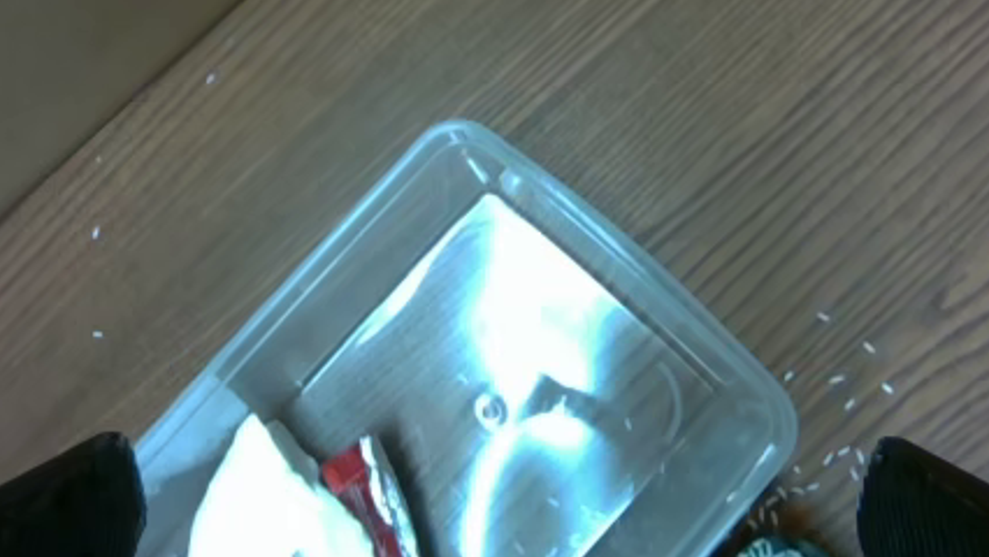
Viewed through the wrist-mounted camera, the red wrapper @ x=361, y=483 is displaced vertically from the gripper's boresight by 19.7cm down.
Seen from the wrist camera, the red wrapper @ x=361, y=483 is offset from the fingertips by 6.6cm left.
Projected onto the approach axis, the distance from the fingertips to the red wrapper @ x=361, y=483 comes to 19.5cm.
